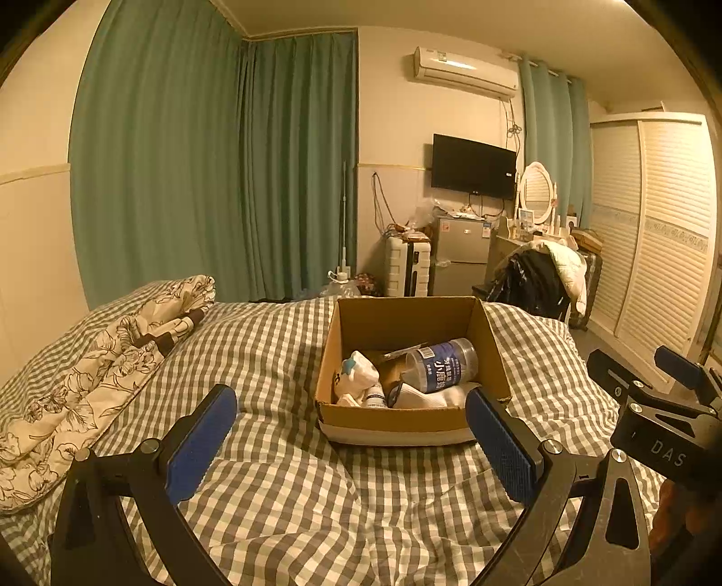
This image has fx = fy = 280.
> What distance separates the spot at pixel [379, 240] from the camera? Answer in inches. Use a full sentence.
The spot at pixel [379, 240] lies at roughly 84.7 inches from the camera.
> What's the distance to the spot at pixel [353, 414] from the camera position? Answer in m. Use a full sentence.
In camera coordinates, the spot at pixel [353, 414] has a depth of 0.273 metres.
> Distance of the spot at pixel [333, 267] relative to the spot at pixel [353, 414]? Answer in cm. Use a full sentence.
The distance from the spot at pixel [353, 414] to the spot at pixel [333, 267] is 206.4 centimetres.
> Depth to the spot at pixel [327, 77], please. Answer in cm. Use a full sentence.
In camera coordinates, the spot at pixel [327, 77] has a depth of 166.2 centimetres.
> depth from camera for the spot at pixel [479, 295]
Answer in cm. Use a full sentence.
Looking through the camera, the spot at pixel [479, 295] is about 148.0 centimetres away.
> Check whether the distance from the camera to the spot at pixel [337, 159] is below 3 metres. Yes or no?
Yes.
